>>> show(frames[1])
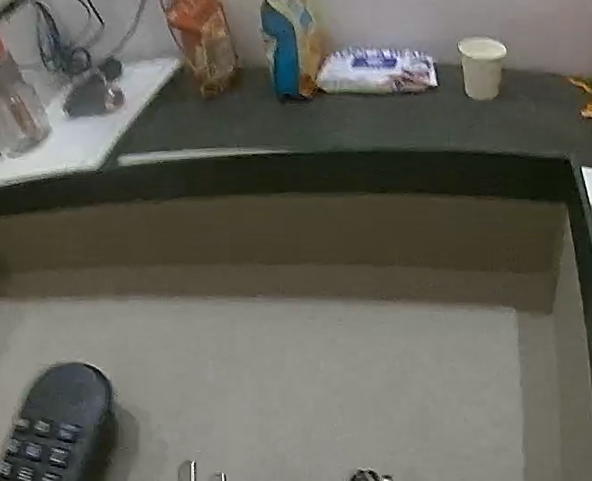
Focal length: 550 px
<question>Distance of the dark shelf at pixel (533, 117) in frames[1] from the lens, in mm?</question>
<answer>806 mm</answer>
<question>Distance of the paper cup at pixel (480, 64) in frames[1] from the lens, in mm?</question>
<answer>816 mm</answer>
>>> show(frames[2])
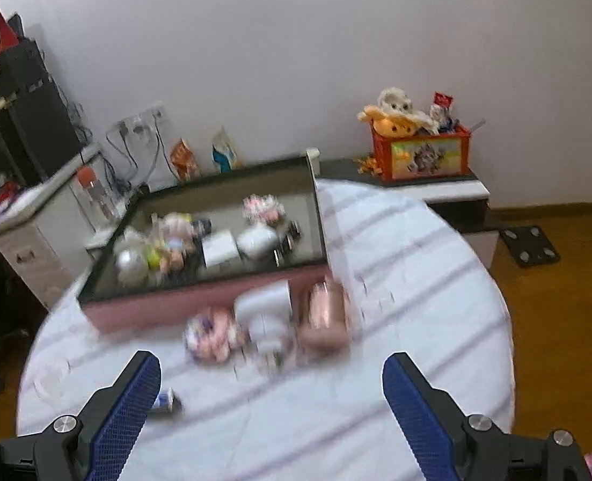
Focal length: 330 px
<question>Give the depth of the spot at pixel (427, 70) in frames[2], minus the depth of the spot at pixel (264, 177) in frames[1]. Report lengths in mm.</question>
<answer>878 mm</answer>
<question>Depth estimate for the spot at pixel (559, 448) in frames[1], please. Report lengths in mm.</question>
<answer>143 mm</answer>
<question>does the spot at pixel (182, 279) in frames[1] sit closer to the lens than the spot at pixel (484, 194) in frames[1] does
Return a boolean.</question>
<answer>false</answer>
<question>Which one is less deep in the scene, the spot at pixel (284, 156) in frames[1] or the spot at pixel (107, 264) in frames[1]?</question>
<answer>the spot at pixel (284, 156) in frames[1]</answer>
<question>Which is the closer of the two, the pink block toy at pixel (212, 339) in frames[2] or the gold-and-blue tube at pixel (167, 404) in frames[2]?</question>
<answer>the gold-and-blue tube</answer>
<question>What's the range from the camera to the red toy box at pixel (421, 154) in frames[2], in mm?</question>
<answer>1031 mm</answer>
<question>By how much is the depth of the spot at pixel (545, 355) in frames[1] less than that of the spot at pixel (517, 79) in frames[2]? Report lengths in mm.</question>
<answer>863 mm</answer>
